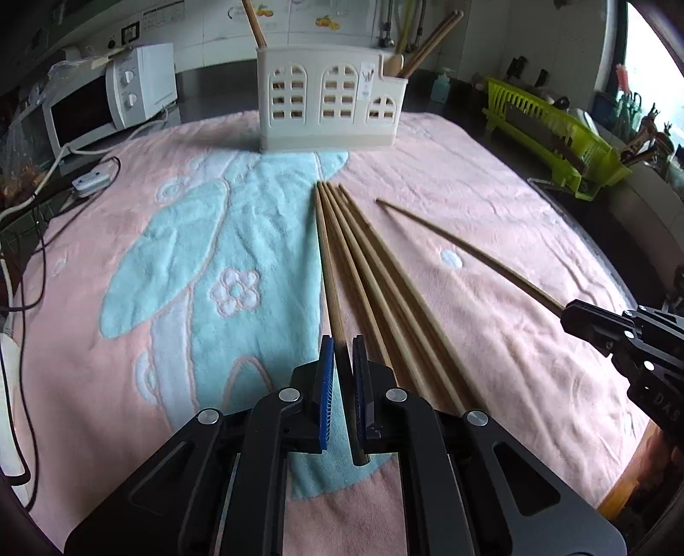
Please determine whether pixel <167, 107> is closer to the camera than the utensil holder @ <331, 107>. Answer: No.
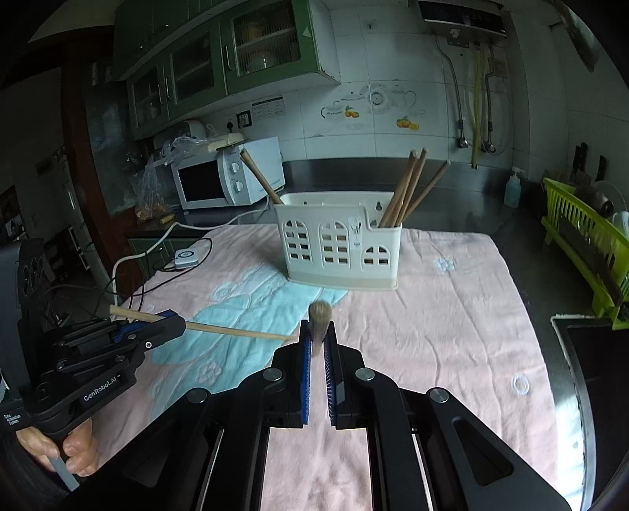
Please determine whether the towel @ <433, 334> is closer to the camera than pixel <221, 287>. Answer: Yes.
